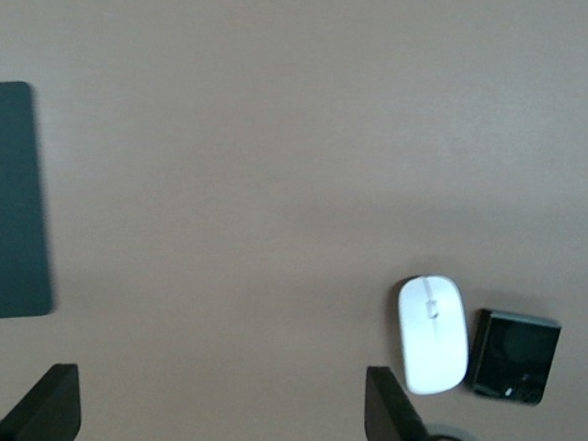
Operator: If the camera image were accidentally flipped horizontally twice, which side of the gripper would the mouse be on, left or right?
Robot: Right
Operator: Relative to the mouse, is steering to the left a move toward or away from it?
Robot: Away from
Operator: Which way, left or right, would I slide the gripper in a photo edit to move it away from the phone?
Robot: Left
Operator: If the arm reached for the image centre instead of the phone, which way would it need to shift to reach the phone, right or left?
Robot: Right
